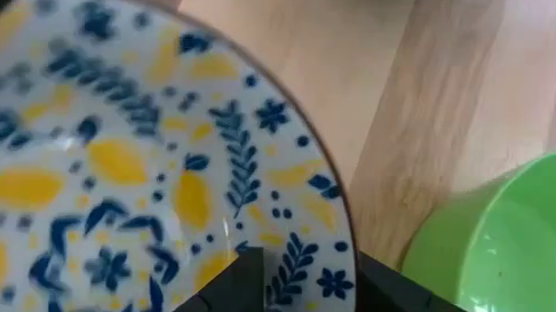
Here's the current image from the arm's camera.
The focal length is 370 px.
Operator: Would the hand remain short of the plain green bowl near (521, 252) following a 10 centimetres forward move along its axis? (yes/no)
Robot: No
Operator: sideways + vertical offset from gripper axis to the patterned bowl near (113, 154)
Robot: Left 6.0 centimetres and up 3.0 centimetres
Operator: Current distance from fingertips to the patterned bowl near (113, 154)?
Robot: About 6.9 centimetres
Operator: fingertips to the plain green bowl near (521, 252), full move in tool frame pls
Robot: Right 10.8 centimetres, down 2.6 centimetres and forward 5.9 centimetres
